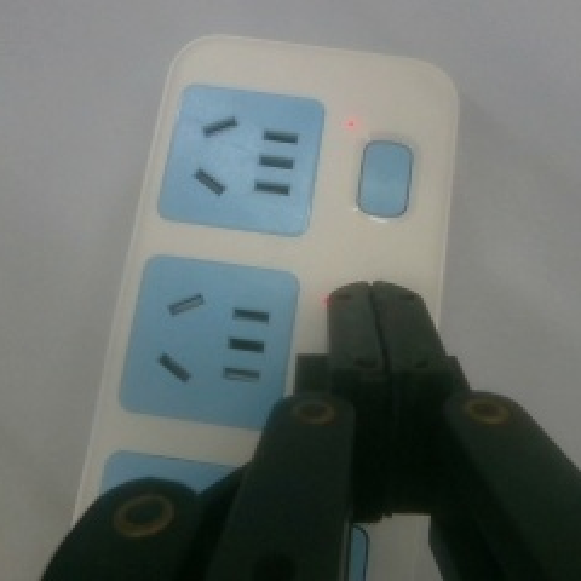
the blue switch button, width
Around 1.2 centimeters across.
